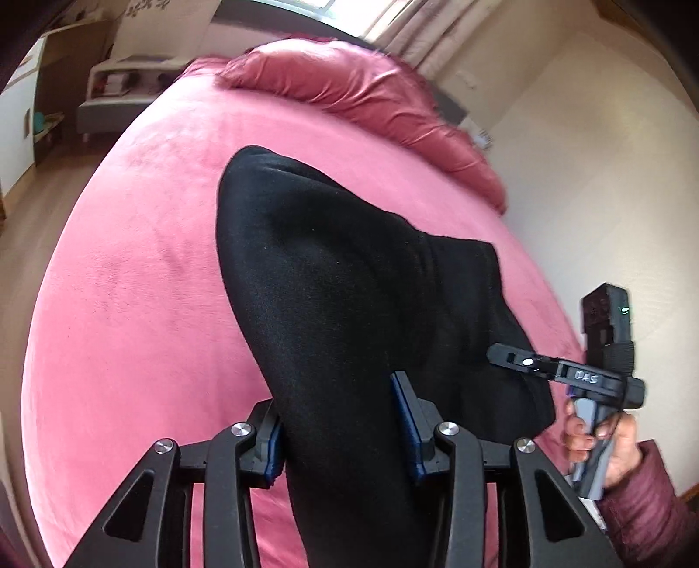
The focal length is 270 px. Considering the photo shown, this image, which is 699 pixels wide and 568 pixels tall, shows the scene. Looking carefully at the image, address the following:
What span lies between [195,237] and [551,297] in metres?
1.254

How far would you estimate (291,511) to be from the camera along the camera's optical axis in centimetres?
14.4

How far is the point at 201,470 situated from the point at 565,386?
81.9 centimetres

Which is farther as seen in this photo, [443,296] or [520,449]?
[443,296]

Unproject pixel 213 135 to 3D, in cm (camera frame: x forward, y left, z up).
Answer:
(35.3, 22.0, 28.5)

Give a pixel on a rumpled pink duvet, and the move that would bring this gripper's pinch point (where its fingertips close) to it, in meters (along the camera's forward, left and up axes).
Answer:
[371, 101], offset (0.617, -0.100, 0.745)

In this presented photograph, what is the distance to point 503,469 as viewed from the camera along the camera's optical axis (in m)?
0.061

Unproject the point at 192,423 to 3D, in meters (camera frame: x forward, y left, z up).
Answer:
(0.152, 0.105, -0.083)

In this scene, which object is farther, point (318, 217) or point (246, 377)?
point (246, 377)

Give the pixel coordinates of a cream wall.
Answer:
(612,174)

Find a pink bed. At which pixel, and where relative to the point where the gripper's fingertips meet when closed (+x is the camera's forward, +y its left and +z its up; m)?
(130, 306), offset (0.037, 0.171, 0.033)

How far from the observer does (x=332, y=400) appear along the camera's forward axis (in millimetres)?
95

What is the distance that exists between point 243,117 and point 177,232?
394 millimetres

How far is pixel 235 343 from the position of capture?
0.198 metres

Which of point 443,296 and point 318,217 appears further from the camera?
point 443,296

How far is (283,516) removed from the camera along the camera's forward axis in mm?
142

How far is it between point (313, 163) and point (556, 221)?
6.220 ft

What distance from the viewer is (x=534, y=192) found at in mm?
1547

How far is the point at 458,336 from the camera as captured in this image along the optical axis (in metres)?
0.199

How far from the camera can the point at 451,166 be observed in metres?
1.014
